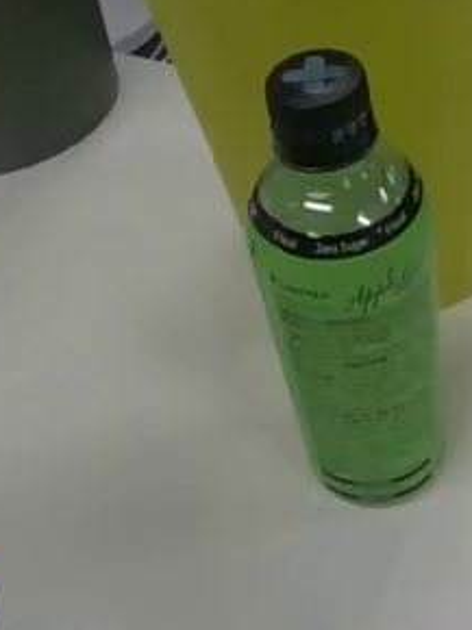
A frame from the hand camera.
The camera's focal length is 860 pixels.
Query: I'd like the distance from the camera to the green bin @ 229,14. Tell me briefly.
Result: Roughly 31.2 cm from the viewpoint.
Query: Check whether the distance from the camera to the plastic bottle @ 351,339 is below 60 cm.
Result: Yes.
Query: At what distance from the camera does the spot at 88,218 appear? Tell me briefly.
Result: Close to 55.1 cm.
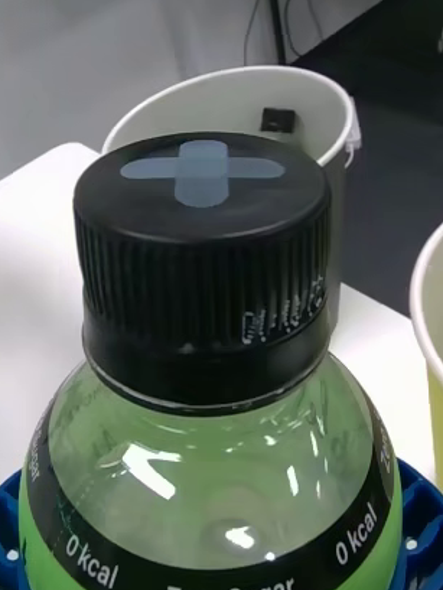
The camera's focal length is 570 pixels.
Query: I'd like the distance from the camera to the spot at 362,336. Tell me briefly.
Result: Roughly 57.2 cm from the viewpoint.
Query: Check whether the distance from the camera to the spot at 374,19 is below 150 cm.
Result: No.
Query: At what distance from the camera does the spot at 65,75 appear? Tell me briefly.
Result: Close to 181.8 cm.
